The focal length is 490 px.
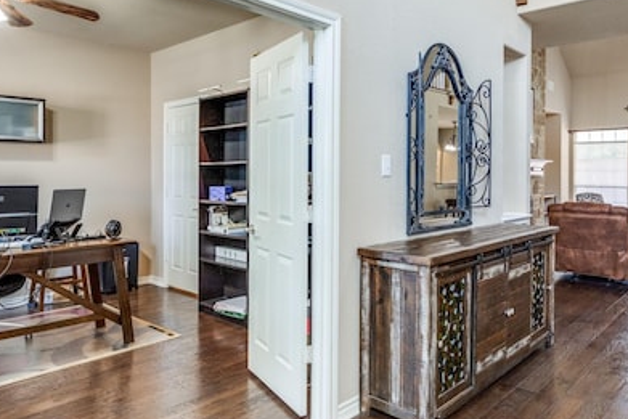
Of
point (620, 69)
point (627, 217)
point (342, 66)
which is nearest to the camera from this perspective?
point (342, 66)

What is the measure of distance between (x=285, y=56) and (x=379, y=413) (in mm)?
2011

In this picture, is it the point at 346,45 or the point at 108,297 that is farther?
the point at 108,297

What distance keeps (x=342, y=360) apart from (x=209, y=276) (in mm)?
2534

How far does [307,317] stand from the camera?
2647 mm

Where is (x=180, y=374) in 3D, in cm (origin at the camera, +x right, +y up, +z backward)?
(-82, -104, -336)

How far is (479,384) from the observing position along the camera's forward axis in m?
2.70

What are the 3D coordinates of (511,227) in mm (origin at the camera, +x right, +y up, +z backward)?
(1459, -131, -3432)

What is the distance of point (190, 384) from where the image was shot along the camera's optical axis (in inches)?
126

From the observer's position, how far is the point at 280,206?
2790 mm

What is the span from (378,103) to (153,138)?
413cm

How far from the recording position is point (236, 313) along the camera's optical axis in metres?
4.31

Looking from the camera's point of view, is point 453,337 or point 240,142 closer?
point 453,337

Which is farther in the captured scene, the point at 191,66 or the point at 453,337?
the point at 191,66

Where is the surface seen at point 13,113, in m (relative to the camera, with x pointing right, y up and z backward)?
(-2.88, 0.97, -5.19)

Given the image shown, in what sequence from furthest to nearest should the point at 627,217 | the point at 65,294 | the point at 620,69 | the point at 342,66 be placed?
1. the point at 620,69
2. the point at 627,217
3. the point at 65,294
4. the point at 342,66

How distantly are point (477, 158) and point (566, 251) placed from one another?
8.55ft

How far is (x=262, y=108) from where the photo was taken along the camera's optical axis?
3062 mm

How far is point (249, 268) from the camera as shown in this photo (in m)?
3.30

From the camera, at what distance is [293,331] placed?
270 cm

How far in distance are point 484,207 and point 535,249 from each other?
0.57 m

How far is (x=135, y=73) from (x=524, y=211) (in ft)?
15.3

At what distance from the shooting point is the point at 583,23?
13.1ft
